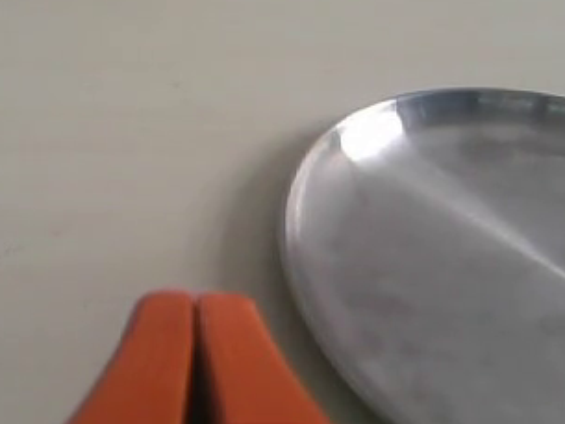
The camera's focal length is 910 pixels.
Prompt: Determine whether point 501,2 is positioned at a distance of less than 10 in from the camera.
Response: No.

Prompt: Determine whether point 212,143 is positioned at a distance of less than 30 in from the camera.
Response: Yes.

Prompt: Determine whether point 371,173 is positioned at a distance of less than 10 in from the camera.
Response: No.

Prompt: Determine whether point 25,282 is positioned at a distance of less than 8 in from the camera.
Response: No.

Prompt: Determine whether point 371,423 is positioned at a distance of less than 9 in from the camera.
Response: No.

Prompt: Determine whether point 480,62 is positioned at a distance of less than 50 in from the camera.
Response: Yes.

